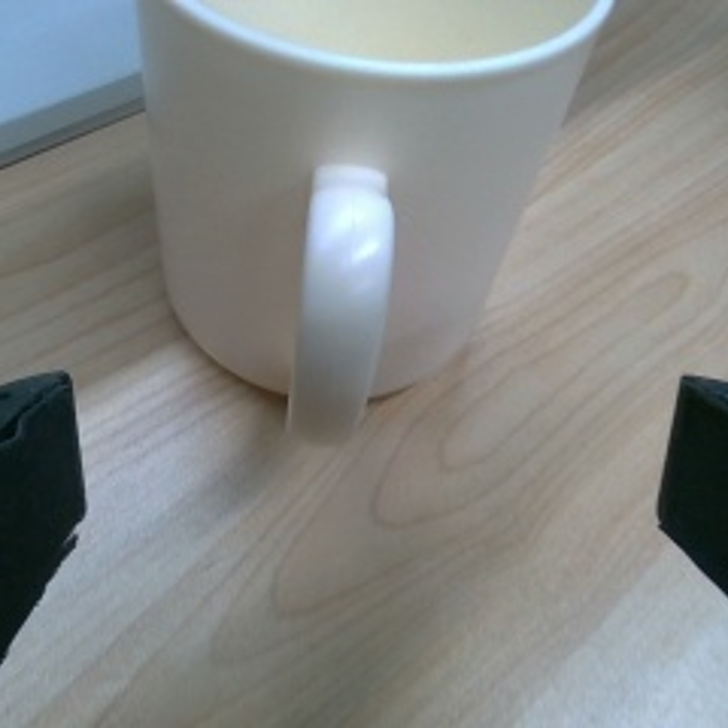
In the real world, how wide is the handle?
1.2 cm
How long is it, the handle?
4.2 cm
depth of the mug
10.0 cm
depth from camera for the handle
8.8 cm
